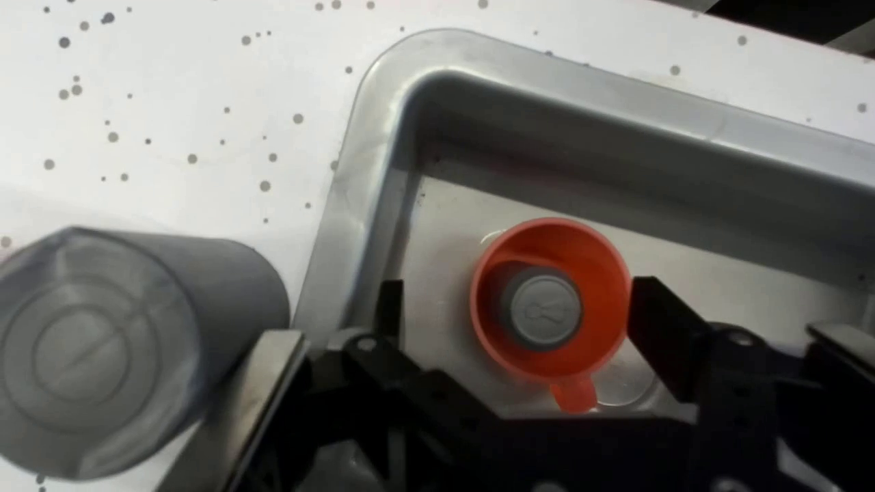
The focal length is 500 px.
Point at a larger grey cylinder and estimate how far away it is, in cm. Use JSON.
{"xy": [130, 355], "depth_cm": 9.3}
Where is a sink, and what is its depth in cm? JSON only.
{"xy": [683, 112], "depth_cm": 15.1}
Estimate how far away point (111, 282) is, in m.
0.093
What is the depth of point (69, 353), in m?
0.091
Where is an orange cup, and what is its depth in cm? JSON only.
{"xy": [601, 286], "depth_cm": 17.8}
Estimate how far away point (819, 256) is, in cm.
21.8
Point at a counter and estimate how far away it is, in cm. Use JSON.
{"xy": [206, 124], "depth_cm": 15.1}
